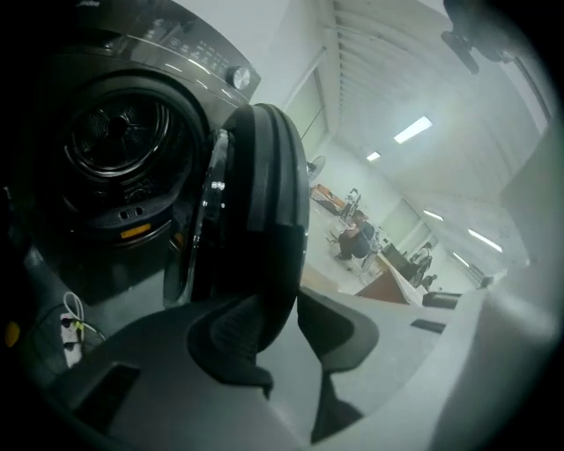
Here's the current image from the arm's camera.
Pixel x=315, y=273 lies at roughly 1.5 m from the camera.
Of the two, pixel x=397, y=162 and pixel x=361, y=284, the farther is pixel x=397, y=162.
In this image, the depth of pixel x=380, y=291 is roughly 0.9 m.
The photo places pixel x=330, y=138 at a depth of 4.9 m.
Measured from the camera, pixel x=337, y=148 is 4.9 m away.
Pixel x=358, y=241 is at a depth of 2.1 m.
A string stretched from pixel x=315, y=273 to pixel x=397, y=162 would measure 4.6 m.
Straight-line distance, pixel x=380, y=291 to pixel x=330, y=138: 5.9 m.
